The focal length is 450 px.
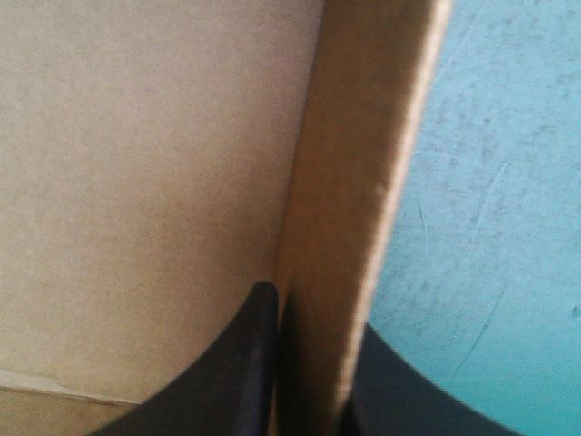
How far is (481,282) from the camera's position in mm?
184

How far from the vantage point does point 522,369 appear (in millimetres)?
188

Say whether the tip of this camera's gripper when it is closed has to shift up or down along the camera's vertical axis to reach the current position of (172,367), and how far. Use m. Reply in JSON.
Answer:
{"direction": "down", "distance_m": 0.037}

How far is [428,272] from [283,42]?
108mm

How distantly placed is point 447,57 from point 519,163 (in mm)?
51

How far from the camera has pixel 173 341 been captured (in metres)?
0.182

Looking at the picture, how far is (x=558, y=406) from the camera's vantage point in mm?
191

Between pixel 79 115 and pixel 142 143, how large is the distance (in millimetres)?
25

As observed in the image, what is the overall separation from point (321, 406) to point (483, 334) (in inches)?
5.18

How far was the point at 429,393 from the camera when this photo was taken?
0.071m

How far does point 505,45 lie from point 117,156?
0.154 m

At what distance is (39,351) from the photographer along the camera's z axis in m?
0.180

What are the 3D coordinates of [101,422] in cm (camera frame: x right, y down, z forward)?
(-7.7, 9.2, 18.4)

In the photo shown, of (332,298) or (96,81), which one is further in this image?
(96,81)

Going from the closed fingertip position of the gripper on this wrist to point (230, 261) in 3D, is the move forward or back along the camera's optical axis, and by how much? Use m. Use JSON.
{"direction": "forward", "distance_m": 0.057}

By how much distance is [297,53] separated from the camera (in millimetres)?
171

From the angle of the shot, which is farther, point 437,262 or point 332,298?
point 437,262

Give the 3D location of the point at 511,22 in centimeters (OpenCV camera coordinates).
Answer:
(8.4, -6.6, 17.1)

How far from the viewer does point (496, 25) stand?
172mm

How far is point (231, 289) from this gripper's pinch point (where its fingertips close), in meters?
0.064

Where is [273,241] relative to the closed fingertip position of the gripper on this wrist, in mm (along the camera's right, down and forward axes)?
(-8, -14, 56)

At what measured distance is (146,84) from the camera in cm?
17.0

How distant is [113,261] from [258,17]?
0.109 metres

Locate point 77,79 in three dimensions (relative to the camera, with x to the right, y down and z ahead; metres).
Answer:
(-0.079, -0.044, 0.169)
